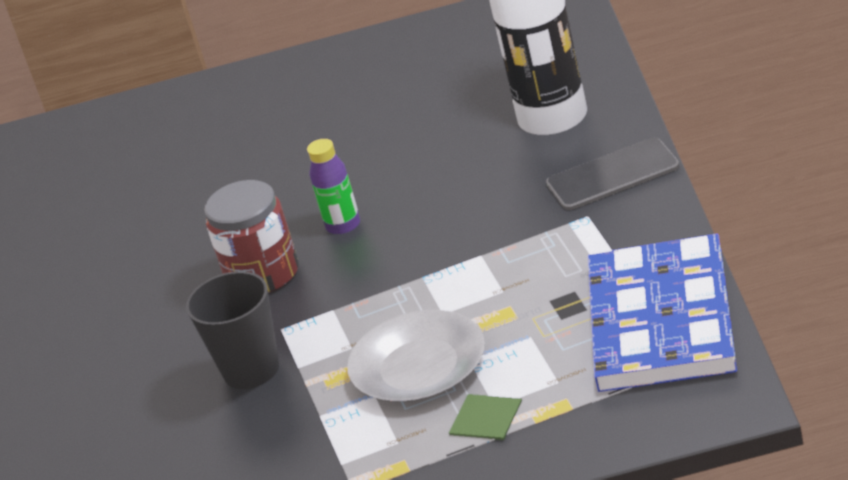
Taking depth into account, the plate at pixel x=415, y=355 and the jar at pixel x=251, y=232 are 0.26m apart.
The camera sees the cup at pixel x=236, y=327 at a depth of 2.44m.
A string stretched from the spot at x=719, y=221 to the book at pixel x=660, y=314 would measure 1.63m.
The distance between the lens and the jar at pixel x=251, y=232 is 2.58m.
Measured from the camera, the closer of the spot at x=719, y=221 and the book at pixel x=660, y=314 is the book at pixel x=660, y=314.
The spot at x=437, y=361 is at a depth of 2.46m.
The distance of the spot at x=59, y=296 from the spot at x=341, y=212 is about 0.36m.
